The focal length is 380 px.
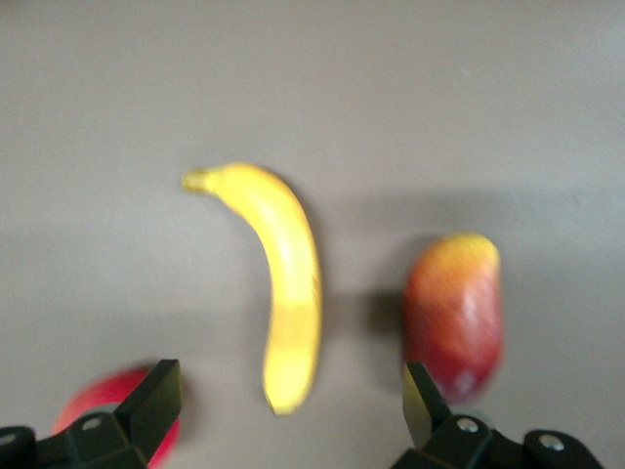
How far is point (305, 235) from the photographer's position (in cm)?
26.2

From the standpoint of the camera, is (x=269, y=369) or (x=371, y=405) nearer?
(x=269, y=369)

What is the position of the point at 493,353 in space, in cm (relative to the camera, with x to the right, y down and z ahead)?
(11.4, 7.3, 24.0)

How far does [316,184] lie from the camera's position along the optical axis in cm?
29.2

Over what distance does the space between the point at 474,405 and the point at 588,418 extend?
86 mm

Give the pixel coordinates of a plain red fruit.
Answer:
(102, 399)

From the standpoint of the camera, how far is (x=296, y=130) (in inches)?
11.45

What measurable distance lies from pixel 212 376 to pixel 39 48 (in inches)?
11.66

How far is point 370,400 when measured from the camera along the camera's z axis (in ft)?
0.973

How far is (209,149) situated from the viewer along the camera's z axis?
29.5 centimetres

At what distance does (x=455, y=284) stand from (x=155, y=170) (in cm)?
23.8

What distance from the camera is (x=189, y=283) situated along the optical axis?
301mm

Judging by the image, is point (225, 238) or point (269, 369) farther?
point (225, 238)

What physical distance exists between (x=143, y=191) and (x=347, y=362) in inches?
8.31

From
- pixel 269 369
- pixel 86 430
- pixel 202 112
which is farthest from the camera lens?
pixel 202 112

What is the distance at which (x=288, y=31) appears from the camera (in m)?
0.288

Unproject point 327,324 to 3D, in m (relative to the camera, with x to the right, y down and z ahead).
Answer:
(0.009, 0.067, 0.296)

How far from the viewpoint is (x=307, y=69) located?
28.9cm
